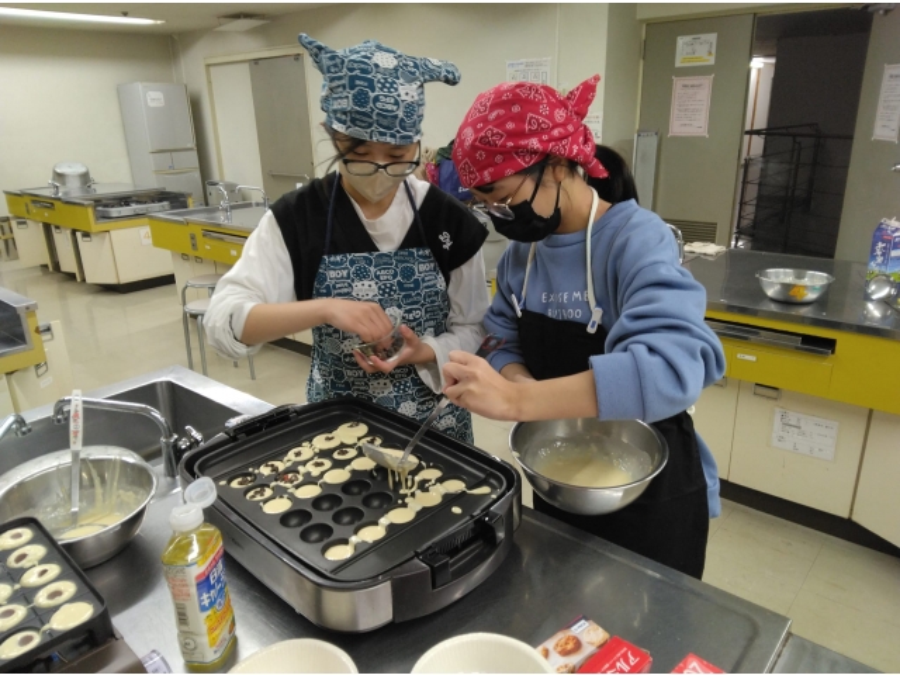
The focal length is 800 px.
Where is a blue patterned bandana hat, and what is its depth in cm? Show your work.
Position in the image: (376, 89)
Edges: (297, 38), (457, 82)
Size in pixels = √((457 - 297)² + (82 - 38)²) = 166 px
Real size ≈ 28.6 cm
Distance = focal length · real size / size in pixels = 800 · 28.6 / 166 = 137.8 cm
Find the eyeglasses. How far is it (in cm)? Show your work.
Position in the image: (376, 166)
Edges: (343, 165), (415, 169)
Size in pixels = √((415 - 343)² + (169 - 165)²) = 72 px
Real size ≈ 12.9 cm
Distance = focal length · real size / size in pixels = 800 · 12.9 / 72 = 143.3 cm
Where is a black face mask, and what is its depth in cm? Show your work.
Position in the image: (529, 220)
Edges: (504, 235), (558, 200)
Size in pixels = √((558 - 504)² + (235 - 200)²) = 64 px
Real size ≈ 10.8 cm
Distance = focal length · real size / size in pixels = 800 · 10.8 / 64 = 135.0 cm
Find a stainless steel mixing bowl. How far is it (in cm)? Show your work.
Position in the image: (605, 447)
Edges: (512, 454), (665, 461)
Size in pixels = √((665 - 512)² + (461 - 454)²) = 153 px
Real size ≈ 26.0 cm
Distance = focal length · real size / size in pixels = 800 · 26.0 / 153 = 135.9 cm
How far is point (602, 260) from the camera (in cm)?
132.0
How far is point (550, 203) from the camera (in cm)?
132.2
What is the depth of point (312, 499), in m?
1.238
